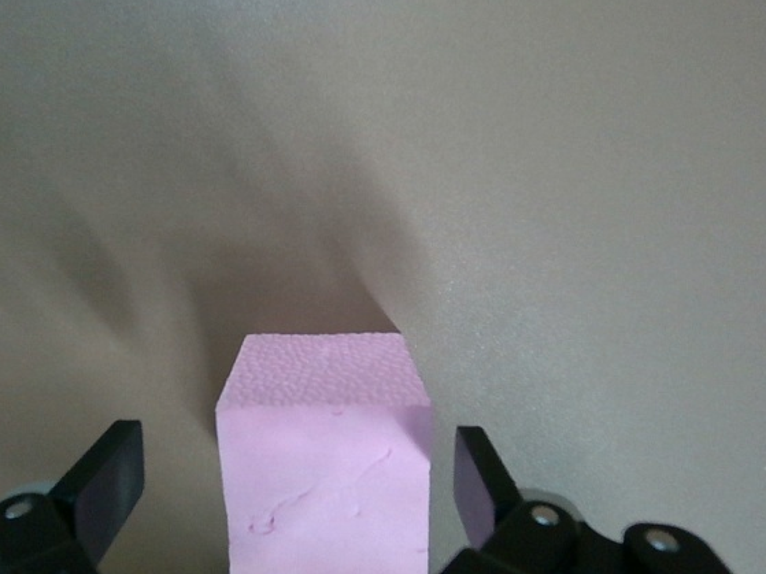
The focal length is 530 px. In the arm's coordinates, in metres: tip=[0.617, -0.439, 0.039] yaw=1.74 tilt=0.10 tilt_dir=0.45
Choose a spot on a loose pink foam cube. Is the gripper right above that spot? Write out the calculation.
Loose pink foam cube: at (322, 452)
Where the gripper would land: (299, 453)
Error right in the picture ≈ 0.007 m
Error up in the picture ≈ 0.009 m
Picture right, in the arm's axes = (cos(yaw), sin(yaw)) = (cos(1.74), sin(1.74)) = (-0.168, 0.986)
Picture up, in the arm's axes = (-sin(yaw), cos(yaw)) = (-0.986, -0.168)
Move = error right · picture right + error up · picture up = 0.007 · (-0.168, 0.986) + 0.009 · (-0.986, -0.168) = (-0.010, 0.005) m
New position = tip + move = (0.617, -0.439) + (-0.010, 0.005) = (0.607, -0.434) m
Length of the move = √((-0.010)² + 0.005²) = 0.011 m
Lined up (within 0.02 m)? 0.011 < 0.02, so yes
